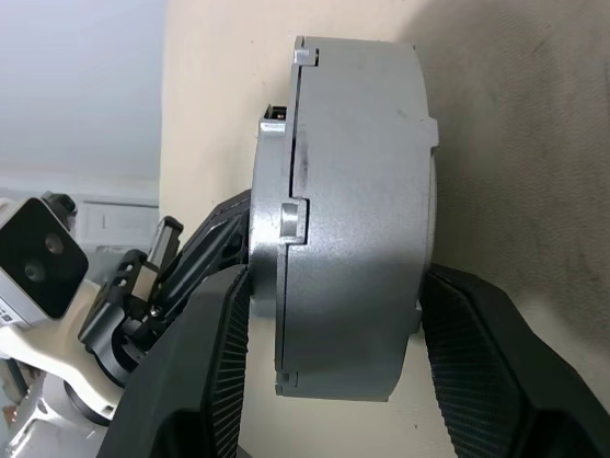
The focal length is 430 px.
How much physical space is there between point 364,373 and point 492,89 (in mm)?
75

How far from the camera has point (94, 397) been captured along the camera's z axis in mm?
167

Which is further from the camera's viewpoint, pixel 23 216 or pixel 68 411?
pixel 68 411

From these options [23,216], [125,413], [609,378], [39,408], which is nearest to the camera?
[125,413]

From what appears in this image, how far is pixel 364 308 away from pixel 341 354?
13 millimetres

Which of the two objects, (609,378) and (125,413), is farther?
(609,378)

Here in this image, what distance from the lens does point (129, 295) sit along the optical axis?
0.548 ft

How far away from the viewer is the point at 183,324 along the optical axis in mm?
73

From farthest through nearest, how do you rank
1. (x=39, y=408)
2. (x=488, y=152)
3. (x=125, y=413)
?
(x=39, y=408) > (x=488, y=152) > (x=125, y=413)

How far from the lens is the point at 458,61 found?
0.399 ft

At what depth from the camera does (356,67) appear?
9.6 cm

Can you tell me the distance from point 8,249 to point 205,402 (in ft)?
0.41

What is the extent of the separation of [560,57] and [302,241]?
67 millimetres

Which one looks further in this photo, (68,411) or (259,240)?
(68,411)

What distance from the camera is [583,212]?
3.52 inches

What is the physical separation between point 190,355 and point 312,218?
3.5 cm

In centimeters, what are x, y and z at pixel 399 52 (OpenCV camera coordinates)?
(2.1, -3.9, 9.9)

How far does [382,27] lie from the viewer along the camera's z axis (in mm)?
156

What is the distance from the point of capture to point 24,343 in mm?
156

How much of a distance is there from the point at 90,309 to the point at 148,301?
0.108 ft

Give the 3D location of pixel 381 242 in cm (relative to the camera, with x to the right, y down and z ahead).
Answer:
(1.5, 0.3, 8.5)

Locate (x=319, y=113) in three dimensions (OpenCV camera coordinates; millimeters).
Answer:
(3, -24, 92)

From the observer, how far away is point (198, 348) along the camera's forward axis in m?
0.07
